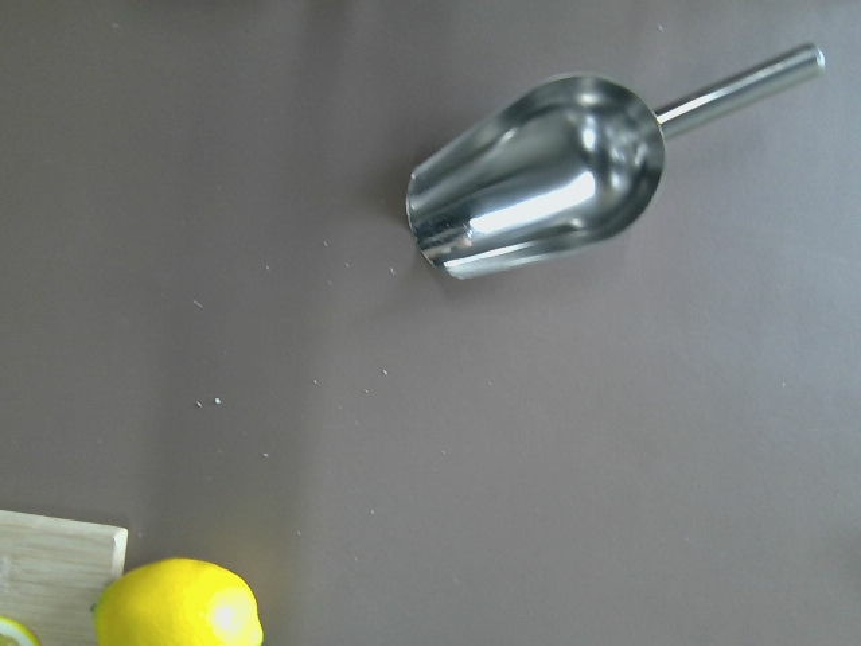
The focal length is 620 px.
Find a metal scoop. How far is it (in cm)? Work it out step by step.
Pixel: (554, 174)
Opposite edges: (574, 76), (650, 198)
Size in pixels = sqrt((650 - 574)**2 + (198 - 76)**2) = 144 px
Actual size ~ 8.0 cm
Distance from the camera = focal length * actual size / size in pixels = 620 * 8.0 / 144 = 34.4 cm
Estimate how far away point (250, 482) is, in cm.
38.2
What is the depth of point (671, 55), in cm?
39.1
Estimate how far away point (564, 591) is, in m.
0.39
